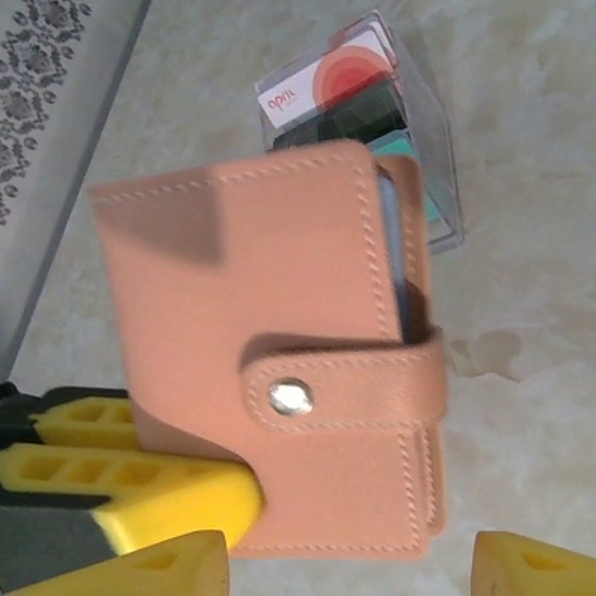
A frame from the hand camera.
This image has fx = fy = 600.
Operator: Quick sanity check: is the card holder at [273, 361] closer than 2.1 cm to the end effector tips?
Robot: no
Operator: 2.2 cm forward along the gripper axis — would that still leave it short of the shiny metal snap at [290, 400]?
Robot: yes
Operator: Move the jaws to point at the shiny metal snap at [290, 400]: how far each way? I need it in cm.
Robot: left by 1.3 cm / up by 0.1 cm
